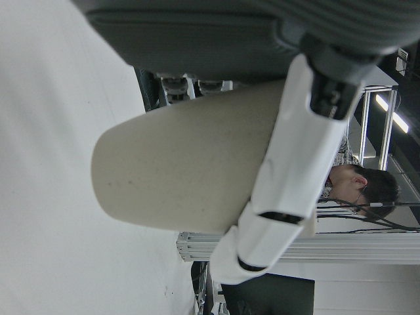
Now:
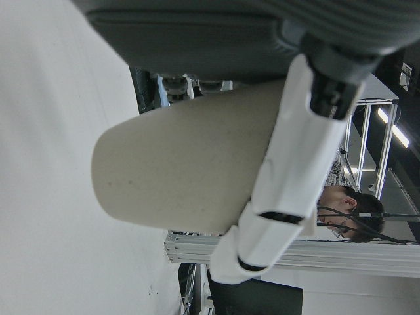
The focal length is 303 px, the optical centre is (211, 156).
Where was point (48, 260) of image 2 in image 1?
[69, 269]
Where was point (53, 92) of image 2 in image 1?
[64, 99]
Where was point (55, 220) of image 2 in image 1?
[73, 228]
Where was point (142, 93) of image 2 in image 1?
[147, 94]
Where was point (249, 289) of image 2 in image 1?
[261, 283]
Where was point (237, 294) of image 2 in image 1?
[248, 288]
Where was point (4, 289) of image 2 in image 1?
[30, 302]
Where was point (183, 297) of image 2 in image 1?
[196, 295]
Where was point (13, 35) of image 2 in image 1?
[22, 44]
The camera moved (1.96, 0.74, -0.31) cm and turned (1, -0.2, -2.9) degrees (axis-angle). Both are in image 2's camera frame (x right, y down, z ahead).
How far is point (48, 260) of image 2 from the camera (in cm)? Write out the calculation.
Match in image 1: (69, 269)
Lens distortion: small
With the camera's turn undone = (69, 269) rotated by (-1, 0.2, 2.9) degrees = (64, 268)
Shift in x = 64 - 48 = 16 px
Pixels from centre = 64 - 211 = -147 px
Depth = (focal length × move right - pixels from centre × move ahead) / shift = (303 × 1.96 - (-147) × (-0.31)) / 16 = (593.88 - 45.57) / 16 = 548.31 / 16 = 34.3 cm
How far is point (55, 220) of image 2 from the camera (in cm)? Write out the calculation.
Match in image 1: (73, 228)
Lens distortion: small
With the camera's turn undone = (73, 228) rotated by (-1, 0.2, 2.9) degrees = (70, 226)
Shift in x = 70 - 55 = 15 px
Pixels from centre = 70 - 211 = -141 px
Depth = (focal length × move right - pixels from centre × move ahead) / shift = (303 × 1.96 - (-141) × (-0.31)) / 15 = (593.88 - 43.71) / 15 = 550.17 / 15 = 36.7 cm
